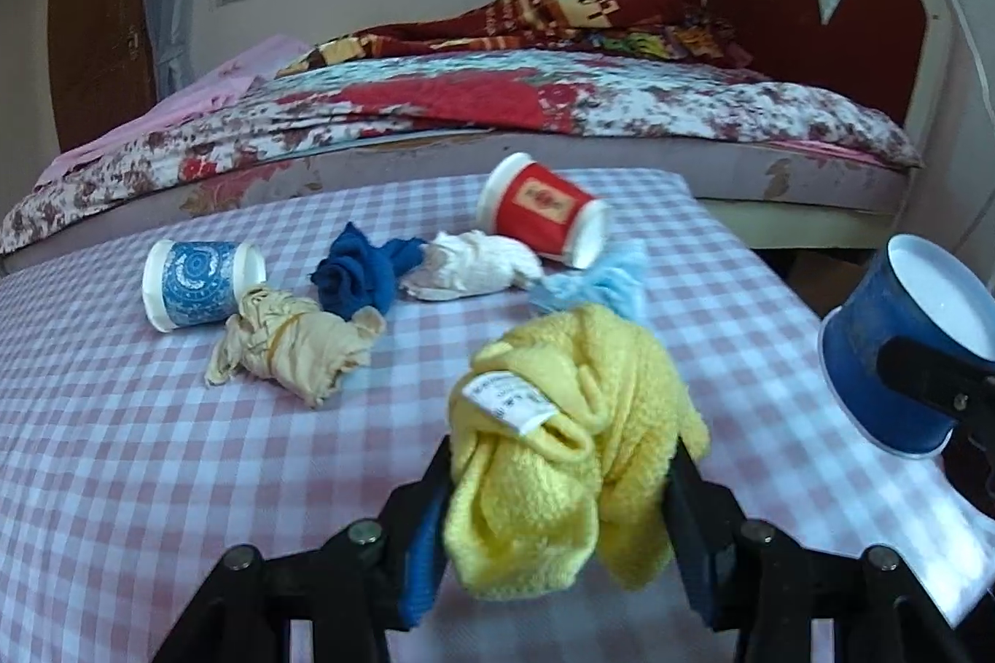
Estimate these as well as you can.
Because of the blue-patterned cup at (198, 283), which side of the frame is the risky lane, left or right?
left
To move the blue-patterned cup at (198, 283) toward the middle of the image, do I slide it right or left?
right
